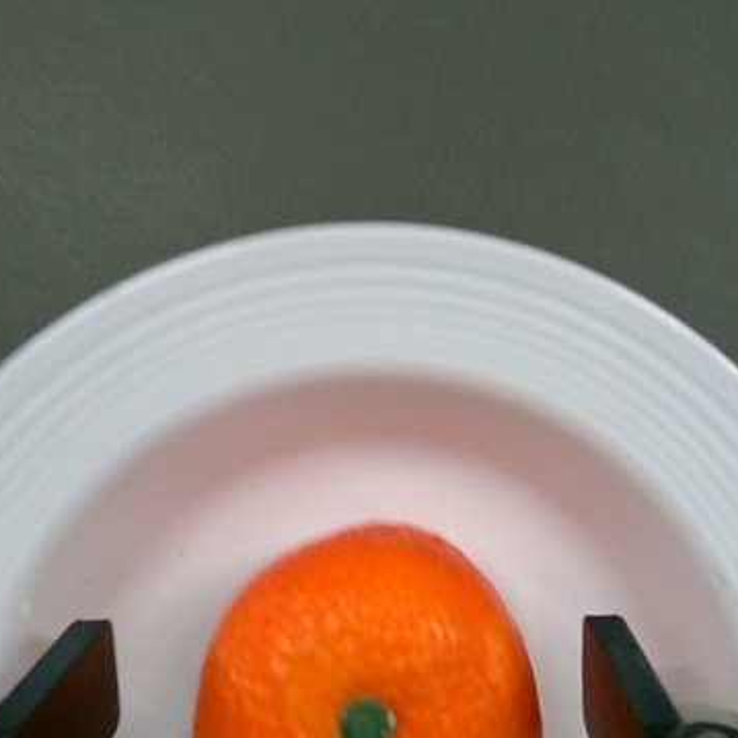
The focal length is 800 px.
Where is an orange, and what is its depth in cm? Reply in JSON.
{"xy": [366, 704], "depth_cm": 13.3}
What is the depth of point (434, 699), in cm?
13.4
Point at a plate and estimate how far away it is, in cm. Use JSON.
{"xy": [280, 389], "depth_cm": 17.3}
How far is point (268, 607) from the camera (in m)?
0.143
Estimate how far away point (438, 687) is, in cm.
13.5
